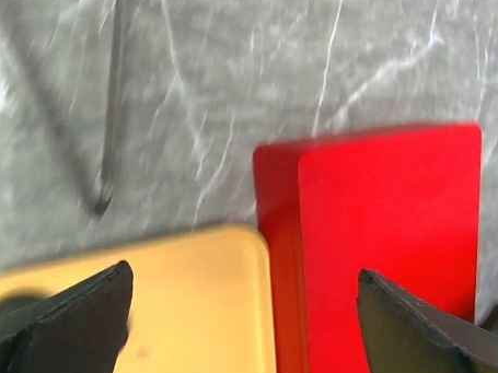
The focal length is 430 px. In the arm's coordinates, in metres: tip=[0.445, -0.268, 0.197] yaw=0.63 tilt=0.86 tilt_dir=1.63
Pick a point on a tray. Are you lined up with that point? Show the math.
Tray: pixel (196, 311)
Going straight down, the gripper lands at: (115, 209)
Offset right in the image ≈ 0.059 m
Offset up in the image ≈ -0.087 m
Image right, in the arm's axes = (cos(yaw), sin(yaw)) = (cos(0.63), sin(0.63)) = (0.808, 0.589)
Image up, in the arm's axes = (-sin(yaw), cos(yaw)) = (-0.589, 0.808)
Move = offset right × image right + offset up × image up = 0.059 × (0.808, 0.589) + (-0.087) × (-0.589, 0.808) = (0.099, -0.036) m
Goal = tip + move = (0.445, -0.268) + (0.099, -0.036) = (0.544, -0.304) m
Distance to move = √(0.099² + (-0.036)²) = 0.105 m
Lined up (within 0.02 m)? 0.105 ≥ 0.02, so no
